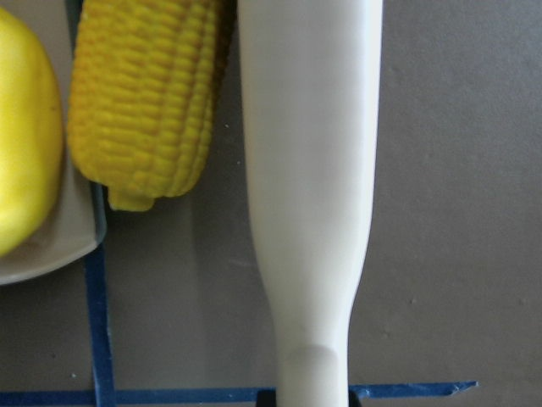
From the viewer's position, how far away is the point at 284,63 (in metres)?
0.106

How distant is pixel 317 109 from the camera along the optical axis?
106mm

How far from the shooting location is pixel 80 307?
19.7cm

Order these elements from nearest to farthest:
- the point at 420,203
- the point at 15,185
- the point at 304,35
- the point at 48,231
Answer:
the point at 304,35 → the point at 15,185 → the point at 48,231 → the point at 420,203

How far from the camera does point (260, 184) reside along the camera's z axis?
0.377 ft

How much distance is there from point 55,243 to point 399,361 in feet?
0.638

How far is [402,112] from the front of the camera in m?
0.187

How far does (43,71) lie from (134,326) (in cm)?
12.7

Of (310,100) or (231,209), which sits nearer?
(310,100)

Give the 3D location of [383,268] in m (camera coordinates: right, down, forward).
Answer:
(0.059, 0.035, 0.209)

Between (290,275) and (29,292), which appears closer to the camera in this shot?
(290,275)

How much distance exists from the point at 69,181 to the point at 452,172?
182 mm

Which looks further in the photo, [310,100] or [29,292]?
[29,292]

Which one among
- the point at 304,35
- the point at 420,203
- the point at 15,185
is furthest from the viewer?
the point at 420,203

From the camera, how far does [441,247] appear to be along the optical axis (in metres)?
0.209

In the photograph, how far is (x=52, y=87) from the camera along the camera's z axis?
0.500 ft

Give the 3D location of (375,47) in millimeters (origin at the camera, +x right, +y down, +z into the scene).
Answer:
(29, -44, 112)

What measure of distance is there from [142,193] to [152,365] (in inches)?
4.45

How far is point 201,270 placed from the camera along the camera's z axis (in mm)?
199

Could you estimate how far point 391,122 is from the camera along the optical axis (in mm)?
188

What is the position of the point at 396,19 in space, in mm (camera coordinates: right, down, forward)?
(56, -81, 175)

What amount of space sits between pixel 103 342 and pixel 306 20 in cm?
18.4

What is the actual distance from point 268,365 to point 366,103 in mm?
163
